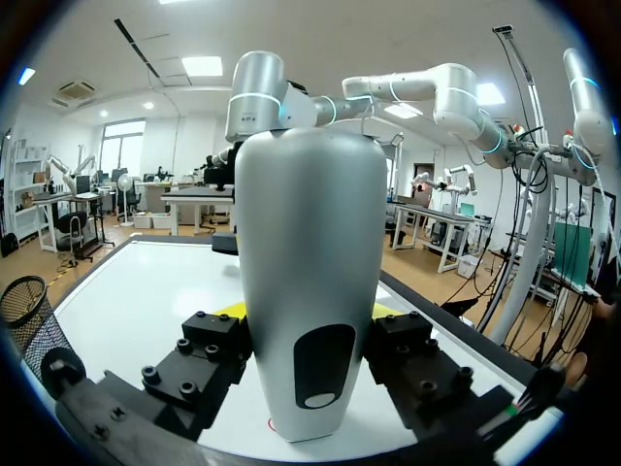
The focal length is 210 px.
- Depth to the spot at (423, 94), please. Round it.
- The spot at (423, 94) sits about 41 centimeters away.
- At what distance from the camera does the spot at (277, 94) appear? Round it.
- Roughly 32 centimeters.
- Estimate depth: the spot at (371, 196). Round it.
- The spot at (371, 196) sits about 7 centimeters away.
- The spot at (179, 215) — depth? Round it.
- The spot at (179, 215) sits about 324 centimeters away.
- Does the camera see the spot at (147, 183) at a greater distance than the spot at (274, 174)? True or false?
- true
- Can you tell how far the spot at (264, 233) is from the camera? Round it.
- Maybe 6 centimeters.
